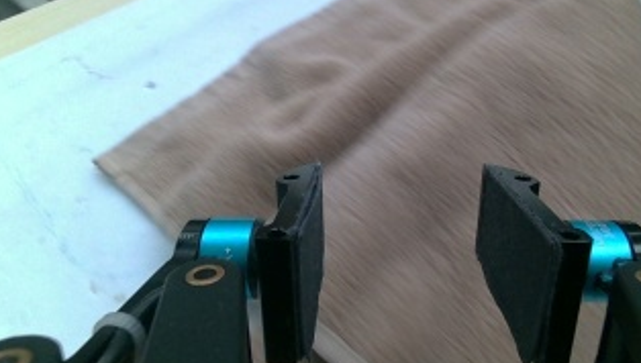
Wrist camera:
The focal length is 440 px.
Quick check: how far is the cloth near [458, 119] from the point at [395, 174]? (Unit: cm) Answer: Just about 5.2 centimetres.
So how far is the point at [576, 105] from the point at [401, 5]? (Unit: cm) Answer: It's about 15.1 centimetres.
Out of the cloth near [458, 119] and the point at [335, 239], which one is the farther away? Answer: The cloth near [458, 119] is more distant.
Which is farther from the spot the photo was taken from, the point at [439, 162] or the point at [584, 268]? Answer: The point at [439, 162] is further away.
Please tell me the depth of the point at [401, 5] as seen from the camera. (Unit: cm) Answer: Maybe 32.9 centimetres.
